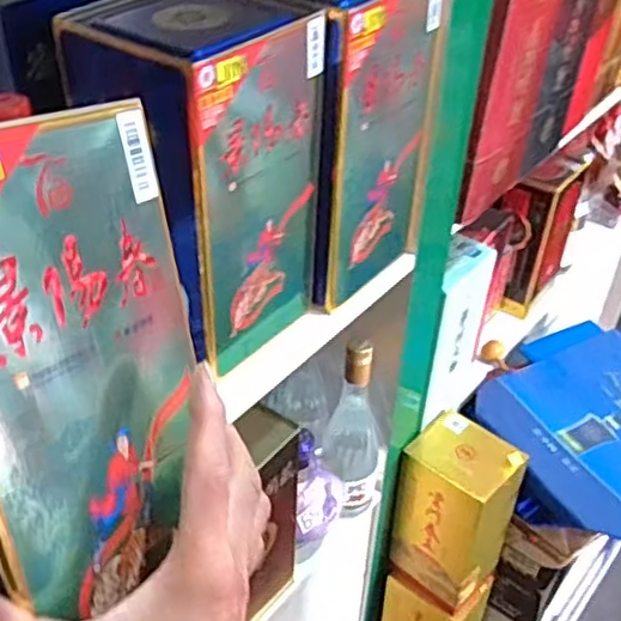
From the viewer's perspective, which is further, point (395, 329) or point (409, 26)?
point (395, 329)

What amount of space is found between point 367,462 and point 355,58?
21.76 inches

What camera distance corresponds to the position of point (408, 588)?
1192mm

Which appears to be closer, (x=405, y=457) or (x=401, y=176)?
(x=401, y=176)

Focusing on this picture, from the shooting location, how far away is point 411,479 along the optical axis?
3.535ft

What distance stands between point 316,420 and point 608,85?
654mm

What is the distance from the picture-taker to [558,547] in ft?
3.627

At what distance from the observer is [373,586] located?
1.212 m

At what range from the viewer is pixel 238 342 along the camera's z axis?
66.2 centimetres

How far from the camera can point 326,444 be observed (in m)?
0.989

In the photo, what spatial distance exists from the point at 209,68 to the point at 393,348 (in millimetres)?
480

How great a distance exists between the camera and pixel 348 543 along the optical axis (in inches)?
47.03

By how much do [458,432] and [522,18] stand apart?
543 millimetres

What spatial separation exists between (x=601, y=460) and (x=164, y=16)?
894mm

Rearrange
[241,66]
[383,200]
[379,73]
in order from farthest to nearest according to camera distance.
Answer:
1. [383,200]
2. [379,73]
3. [241,66]

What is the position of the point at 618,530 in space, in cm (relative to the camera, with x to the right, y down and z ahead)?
(42.3, 30.4, 105.9)

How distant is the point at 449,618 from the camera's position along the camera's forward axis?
3.818ft

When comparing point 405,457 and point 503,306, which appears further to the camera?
point 503,306

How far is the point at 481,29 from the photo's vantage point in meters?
0.745

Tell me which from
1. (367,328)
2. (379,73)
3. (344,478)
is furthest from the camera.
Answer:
(344,478)

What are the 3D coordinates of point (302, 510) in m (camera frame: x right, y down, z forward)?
(-0.011, 0.243, 0.913)

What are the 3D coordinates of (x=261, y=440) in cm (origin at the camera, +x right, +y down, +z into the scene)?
(-5.1, 13.6, 78.3)

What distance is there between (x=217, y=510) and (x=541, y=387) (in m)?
0.974
